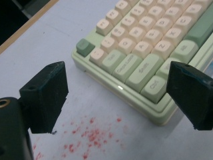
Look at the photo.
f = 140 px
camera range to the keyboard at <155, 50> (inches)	5.7
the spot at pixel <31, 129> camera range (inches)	3.1
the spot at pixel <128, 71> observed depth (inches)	5.7
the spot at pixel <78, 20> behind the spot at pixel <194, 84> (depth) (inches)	8.3
